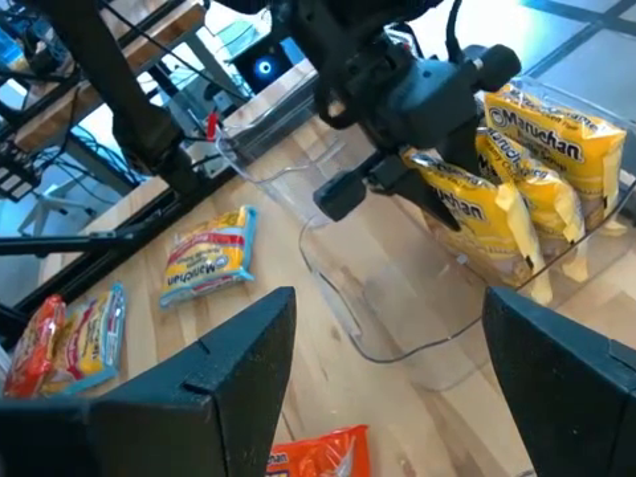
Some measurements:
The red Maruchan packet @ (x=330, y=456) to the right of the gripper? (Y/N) N
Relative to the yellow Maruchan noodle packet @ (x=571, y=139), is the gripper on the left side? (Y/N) Y
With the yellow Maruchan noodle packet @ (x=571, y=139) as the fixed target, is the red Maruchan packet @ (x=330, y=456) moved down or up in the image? up
